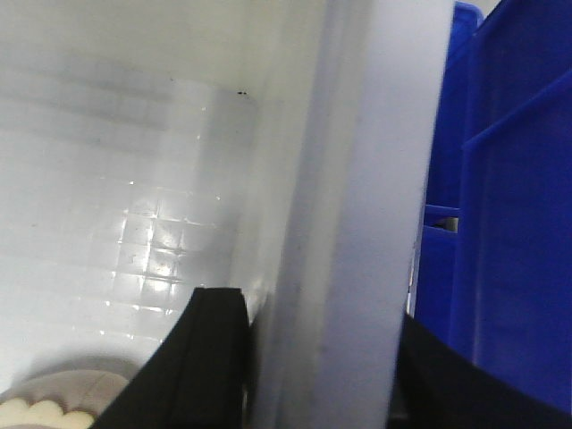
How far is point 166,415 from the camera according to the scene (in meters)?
0.066

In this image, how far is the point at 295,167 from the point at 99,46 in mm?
210

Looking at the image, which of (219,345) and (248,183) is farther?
(248,183)

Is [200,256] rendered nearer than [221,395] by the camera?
No

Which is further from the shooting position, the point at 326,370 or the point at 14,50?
the point at 14,50

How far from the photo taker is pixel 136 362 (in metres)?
0.263

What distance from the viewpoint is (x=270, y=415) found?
76mm

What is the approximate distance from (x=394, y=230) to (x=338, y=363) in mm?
23

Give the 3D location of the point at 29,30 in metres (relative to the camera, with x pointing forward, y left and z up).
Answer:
(0.253, 0.145, 0.096)

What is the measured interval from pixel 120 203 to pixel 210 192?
2.15 inches

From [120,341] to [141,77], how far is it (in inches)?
6.35

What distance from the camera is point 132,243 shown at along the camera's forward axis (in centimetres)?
26.9

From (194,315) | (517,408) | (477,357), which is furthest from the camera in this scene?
(477,357)

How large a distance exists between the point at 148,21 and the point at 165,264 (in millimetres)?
138

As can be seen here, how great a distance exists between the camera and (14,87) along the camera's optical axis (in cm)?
27.0

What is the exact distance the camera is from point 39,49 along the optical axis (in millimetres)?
272

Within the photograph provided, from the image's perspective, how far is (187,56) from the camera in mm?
242

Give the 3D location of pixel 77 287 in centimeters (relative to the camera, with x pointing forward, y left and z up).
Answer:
(26.5, 12.4, -5.3)

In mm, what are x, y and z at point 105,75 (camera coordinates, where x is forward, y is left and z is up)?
(275, 110, 76)

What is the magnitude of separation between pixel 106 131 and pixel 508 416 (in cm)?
26.2

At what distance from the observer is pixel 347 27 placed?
0.079 metres

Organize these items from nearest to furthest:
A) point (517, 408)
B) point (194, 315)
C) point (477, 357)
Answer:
point (517, 408), point (194, 315), point (477, 357)

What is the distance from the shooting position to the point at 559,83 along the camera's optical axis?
22.1cm
